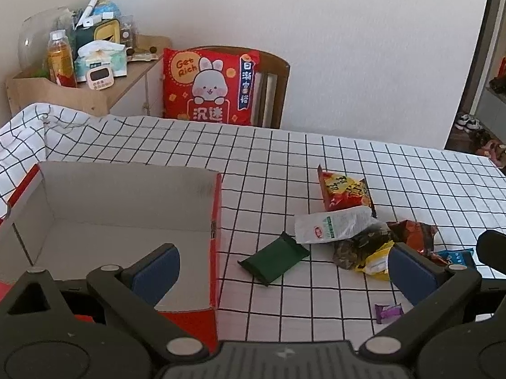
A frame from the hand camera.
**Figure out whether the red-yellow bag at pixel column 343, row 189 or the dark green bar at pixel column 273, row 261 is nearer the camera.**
The dark green bar

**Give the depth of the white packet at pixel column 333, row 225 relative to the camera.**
0.466 m

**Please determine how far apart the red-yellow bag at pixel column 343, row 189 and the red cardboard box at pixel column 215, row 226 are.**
0.229 m

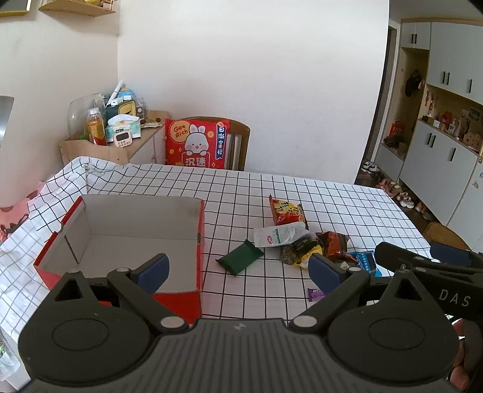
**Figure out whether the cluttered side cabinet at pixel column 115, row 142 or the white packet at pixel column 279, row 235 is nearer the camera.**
The white packet

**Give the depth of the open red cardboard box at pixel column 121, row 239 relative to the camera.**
0.455 m

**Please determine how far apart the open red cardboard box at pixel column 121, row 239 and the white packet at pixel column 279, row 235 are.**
0.349 m

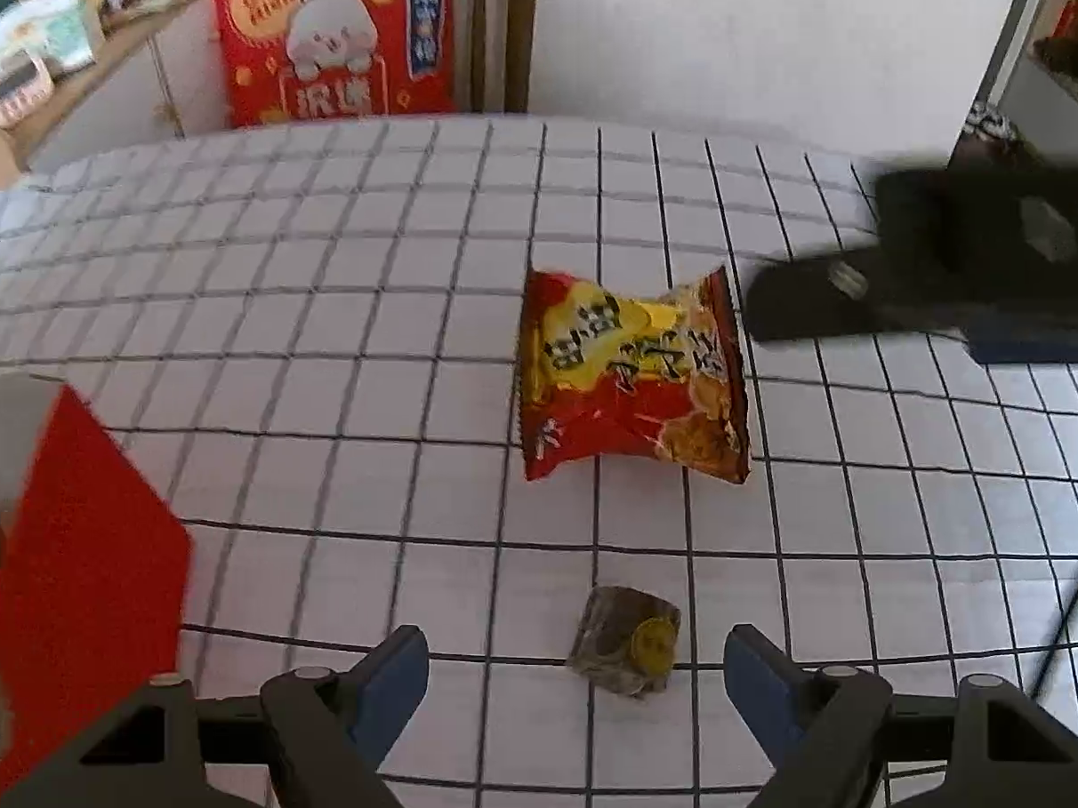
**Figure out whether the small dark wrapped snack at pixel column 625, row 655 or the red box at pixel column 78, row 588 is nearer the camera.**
The red box

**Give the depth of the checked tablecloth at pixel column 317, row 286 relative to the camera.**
0.330 m

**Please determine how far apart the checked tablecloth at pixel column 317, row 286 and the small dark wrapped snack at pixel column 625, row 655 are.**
0.253 m

